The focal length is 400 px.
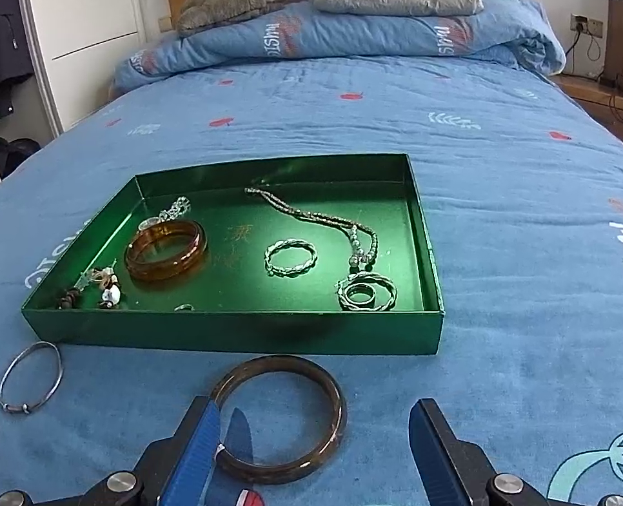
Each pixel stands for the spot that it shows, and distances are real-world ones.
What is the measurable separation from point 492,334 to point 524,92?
2.696 feet

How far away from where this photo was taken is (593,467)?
0.476ft

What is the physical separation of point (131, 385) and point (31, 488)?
10.1cm

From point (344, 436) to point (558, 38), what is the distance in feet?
6.32

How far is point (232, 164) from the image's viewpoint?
0.40 metres

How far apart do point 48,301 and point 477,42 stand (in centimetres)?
128.8

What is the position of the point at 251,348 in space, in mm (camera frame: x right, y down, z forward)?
(-36, 57, 234)

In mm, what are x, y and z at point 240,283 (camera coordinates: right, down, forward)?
(-53, 22, 291)

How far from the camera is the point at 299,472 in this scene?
0.17 meters

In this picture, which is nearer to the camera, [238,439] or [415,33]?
[238,439]

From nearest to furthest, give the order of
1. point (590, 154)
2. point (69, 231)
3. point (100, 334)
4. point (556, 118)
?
1. point (100, 334)
2. point (69, 231)
3. point (590, 154)
4. point (556, 118)

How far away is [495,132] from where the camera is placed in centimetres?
54.1

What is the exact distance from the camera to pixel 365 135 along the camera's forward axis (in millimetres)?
544

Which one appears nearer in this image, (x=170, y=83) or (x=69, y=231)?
(x=69, y=231)

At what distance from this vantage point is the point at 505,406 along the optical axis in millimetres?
187

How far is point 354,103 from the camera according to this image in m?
0.68

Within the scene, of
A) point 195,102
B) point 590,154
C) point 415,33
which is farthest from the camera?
point 415,33

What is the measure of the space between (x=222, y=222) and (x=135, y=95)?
1054mm

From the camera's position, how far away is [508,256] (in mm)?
291

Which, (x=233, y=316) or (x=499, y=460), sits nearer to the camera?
(x=499, y=460)

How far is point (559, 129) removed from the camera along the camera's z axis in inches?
22.59

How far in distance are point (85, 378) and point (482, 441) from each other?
9.97 inches

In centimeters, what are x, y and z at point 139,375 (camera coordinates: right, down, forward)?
(-11.2, 7.6, 23.1)
